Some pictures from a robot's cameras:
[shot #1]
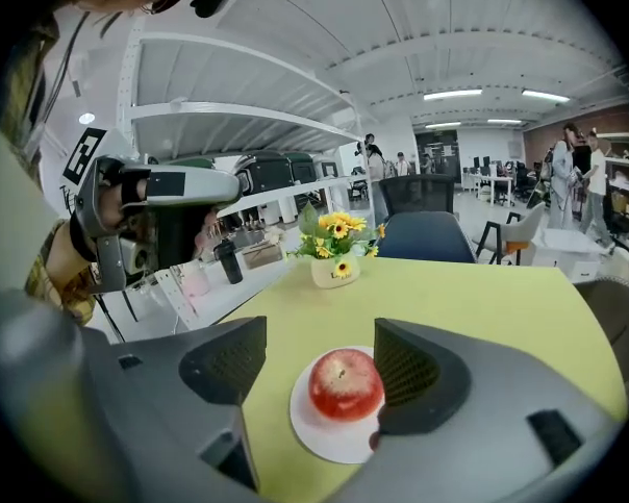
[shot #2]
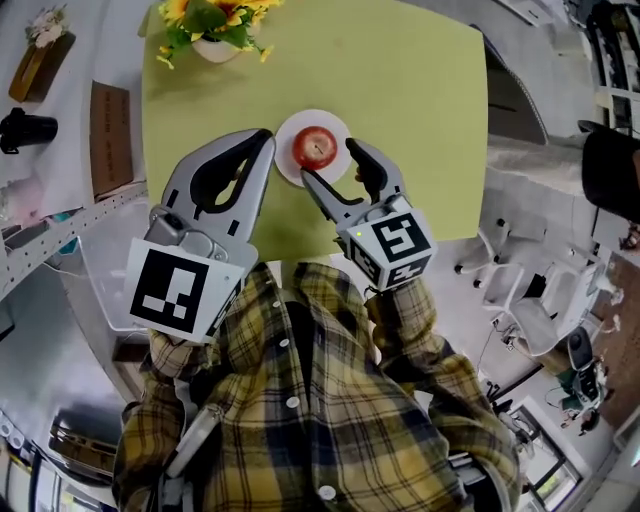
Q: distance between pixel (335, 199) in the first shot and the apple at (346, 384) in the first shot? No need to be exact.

roughly 217cm

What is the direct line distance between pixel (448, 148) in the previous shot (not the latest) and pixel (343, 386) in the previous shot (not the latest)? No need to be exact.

roughly 674cm

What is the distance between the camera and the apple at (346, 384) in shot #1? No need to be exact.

roughly 12cm

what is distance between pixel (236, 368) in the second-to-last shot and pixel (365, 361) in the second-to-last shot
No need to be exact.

roughly 12cm

